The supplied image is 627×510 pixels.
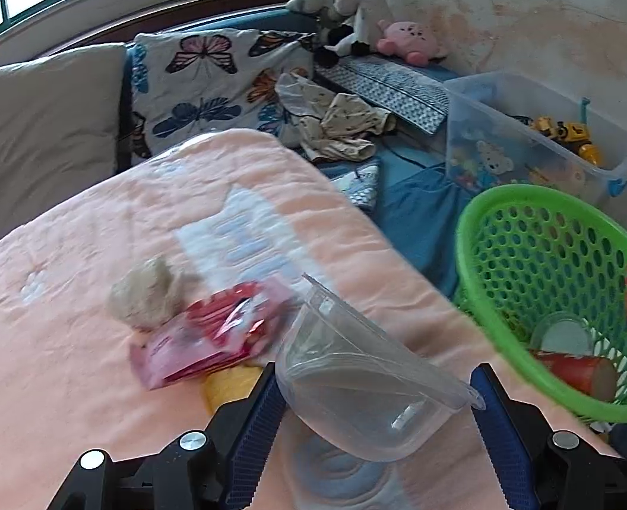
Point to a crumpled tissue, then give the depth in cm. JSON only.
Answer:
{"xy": [145, 292], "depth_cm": 23.4}

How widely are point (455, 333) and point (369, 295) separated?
2.79 inches

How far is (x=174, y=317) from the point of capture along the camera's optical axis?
0.240 m

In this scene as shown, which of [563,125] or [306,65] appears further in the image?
[306,65]

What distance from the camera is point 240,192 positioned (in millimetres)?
377

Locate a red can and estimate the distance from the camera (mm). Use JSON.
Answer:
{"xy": [579, 375], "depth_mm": 236}

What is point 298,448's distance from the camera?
199mm

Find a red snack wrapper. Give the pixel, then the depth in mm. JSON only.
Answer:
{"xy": [211, 333], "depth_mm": 229}

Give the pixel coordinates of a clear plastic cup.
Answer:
(366, 396)

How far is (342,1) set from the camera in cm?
99.9

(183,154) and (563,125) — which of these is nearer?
(183,154)

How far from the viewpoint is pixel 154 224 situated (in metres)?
0.351

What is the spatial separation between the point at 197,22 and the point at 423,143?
916mm

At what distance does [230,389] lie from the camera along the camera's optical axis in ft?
0.671

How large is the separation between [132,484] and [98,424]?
0.649 ft

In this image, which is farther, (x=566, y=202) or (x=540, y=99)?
(x=540, y=99)

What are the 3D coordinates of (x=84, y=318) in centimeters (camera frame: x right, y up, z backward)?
(-20.6, -5.1, -27.5)

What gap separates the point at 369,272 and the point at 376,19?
1.054 meters

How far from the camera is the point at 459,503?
0.536 ft

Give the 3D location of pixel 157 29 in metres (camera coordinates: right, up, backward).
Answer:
(-0.631, 0.852, -1.113)

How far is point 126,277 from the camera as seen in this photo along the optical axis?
23.6cm
